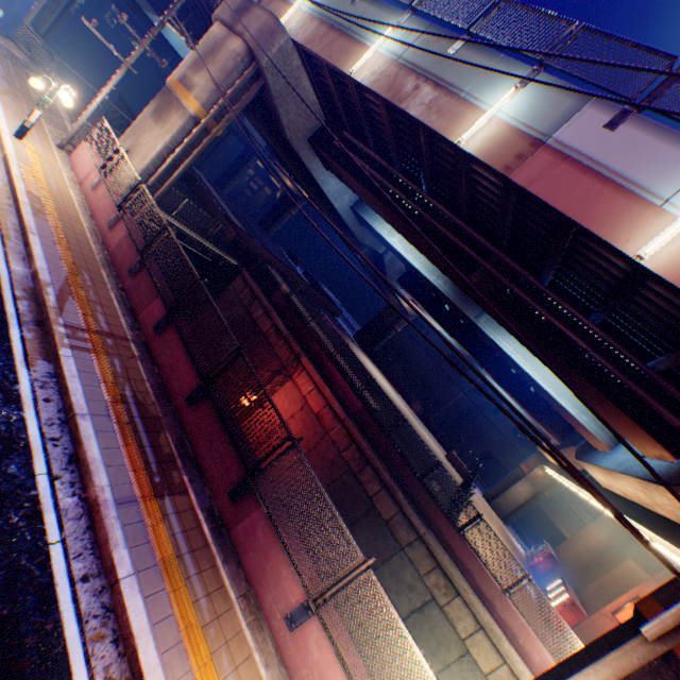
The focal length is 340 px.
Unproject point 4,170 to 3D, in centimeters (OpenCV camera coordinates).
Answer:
(-944, -477, 957)

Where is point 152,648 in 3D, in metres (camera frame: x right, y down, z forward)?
(-2.37, 3.90, 4.29)

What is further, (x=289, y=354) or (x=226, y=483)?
(x=289, y=354)

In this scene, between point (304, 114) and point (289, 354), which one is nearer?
point (304, 114)

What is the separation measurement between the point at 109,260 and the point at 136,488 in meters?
7.37

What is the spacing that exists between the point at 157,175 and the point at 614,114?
1505 cm

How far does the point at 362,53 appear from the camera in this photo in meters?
11.2

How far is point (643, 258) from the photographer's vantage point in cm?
669

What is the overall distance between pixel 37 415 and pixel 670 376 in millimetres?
13811

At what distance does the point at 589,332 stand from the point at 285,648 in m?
10.5

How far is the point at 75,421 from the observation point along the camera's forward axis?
572 centimetres

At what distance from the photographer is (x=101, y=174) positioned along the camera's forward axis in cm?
1138

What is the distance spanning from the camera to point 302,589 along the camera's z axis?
5.64m

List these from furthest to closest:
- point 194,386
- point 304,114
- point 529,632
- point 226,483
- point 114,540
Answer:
point 304,114 → point 529,632 → point 194,386 → point 226,483 → point 114,540

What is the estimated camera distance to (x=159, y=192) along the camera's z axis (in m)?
14.4

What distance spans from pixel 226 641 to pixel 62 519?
297 centimetres

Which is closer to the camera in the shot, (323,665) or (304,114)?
(323,665)

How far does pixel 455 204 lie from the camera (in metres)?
12.0

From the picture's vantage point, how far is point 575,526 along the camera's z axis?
38.4 metres

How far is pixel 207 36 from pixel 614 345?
61.2ft

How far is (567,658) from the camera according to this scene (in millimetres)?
6133

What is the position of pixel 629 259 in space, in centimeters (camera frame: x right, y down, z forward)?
(586, -162, 688)

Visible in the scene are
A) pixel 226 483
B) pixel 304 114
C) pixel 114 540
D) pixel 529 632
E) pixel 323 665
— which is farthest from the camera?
pixel 304 114
